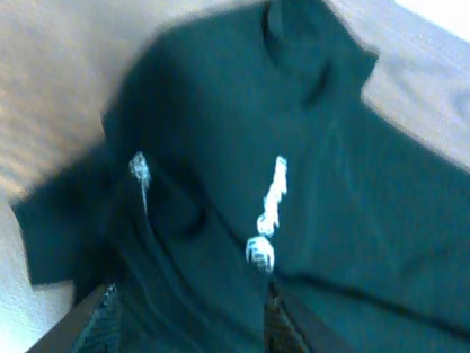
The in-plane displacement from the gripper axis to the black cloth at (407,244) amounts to 199 mm to the right and 128 mm down.
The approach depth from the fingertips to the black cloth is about 191 mm.
